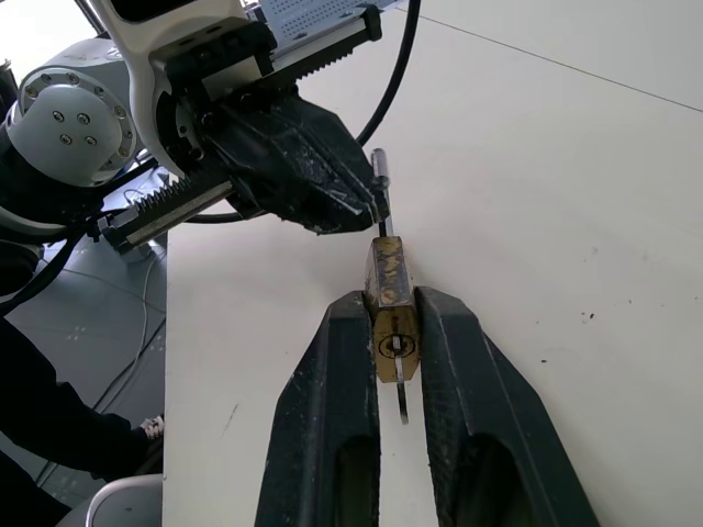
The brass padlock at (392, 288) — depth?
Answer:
approx. 94 mm
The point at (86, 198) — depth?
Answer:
approx. 230 mm
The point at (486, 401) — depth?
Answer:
approx. 63 mm
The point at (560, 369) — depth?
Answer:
approx. 187 mm
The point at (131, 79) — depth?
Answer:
approx. 132 mm
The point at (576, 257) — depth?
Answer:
approx. 222 mm
